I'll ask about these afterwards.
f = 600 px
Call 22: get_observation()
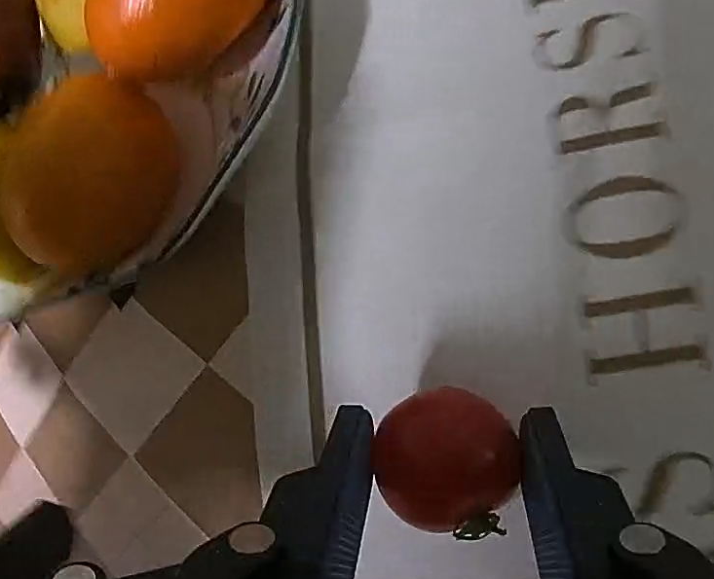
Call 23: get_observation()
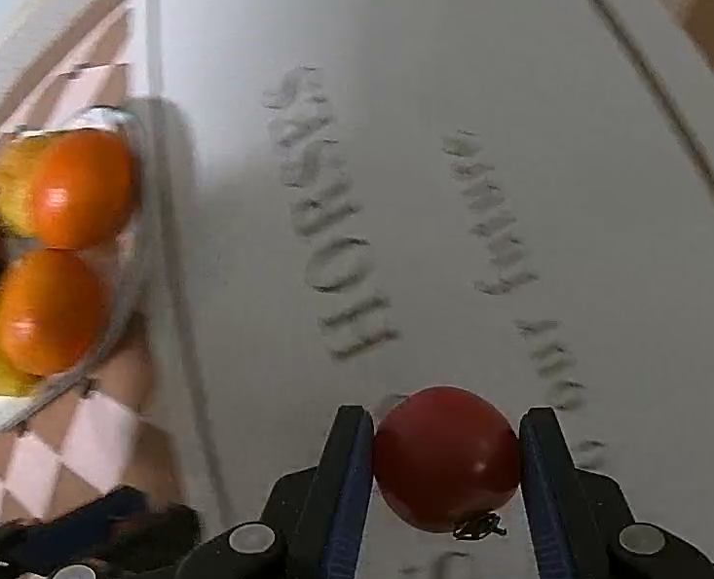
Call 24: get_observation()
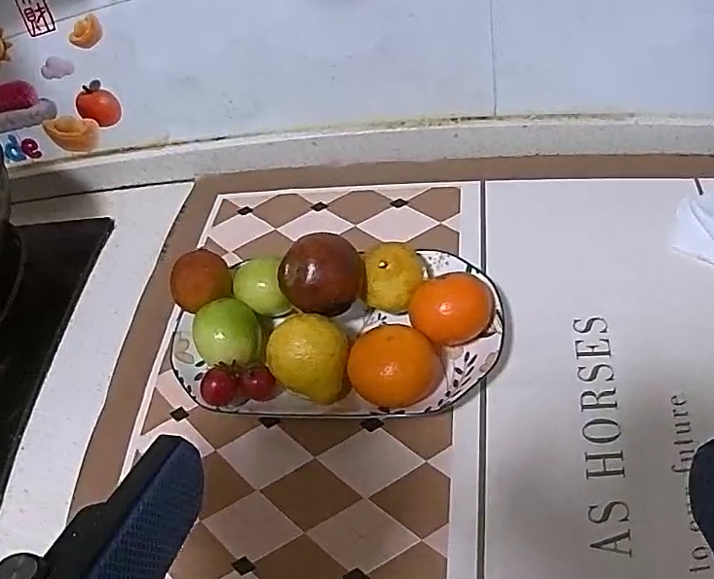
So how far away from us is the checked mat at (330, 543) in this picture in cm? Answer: 39.6 centimeters
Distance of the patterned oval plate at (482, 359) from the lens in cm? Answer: 44.3 centimeters
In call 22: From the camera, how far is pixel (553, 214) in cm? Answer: 14.0 centimeters
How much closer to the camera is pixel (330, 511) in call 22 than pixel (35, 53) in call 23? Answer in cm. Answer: 34.7 centimeters
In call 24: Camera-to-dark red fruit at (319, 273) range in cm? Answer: 44.3 centimeters
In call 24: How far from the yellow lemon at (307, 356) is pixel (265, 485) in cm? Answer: 10.5 centimeters
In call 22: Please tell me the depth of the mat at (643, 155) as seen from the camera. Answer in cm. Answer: 13.0 centimeters
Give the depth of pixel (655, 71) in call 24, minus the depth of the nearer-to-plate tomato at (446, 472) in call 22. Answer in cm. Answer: 39.5 centimeters
